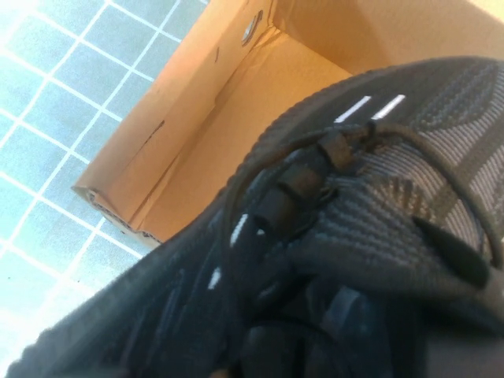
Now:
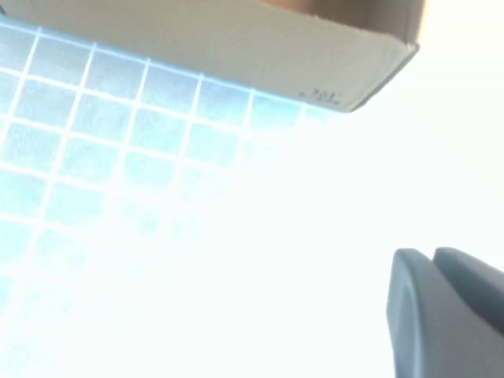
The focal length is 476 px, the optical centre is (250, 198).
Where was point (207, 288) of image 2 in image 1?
out of view
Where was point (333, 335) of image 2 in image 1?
out of view
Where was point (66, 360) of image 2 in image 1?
out of view
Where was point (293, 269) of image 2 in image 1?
out of view
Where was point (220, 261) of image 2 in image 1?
out of view
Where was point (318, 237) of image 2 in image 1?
out of view
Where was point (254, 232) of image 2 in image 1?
out of view
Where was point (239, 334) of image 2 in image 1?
out of view
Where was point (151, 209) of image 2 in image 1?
out of view
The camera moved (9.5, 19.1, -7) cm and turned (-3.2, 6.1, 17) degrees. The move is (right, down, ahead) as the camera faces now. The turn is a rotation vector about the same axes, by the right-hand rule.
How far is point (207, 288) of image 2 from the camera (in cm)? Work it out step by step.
In image 1: out of view, so can't triangulate
Estimated depth ≈ 39.7 cm
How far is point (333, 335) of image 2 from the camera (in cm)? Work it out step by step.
In image 1: out of view, so can't triangulate
Estimated depth ≈ 40.4 cm
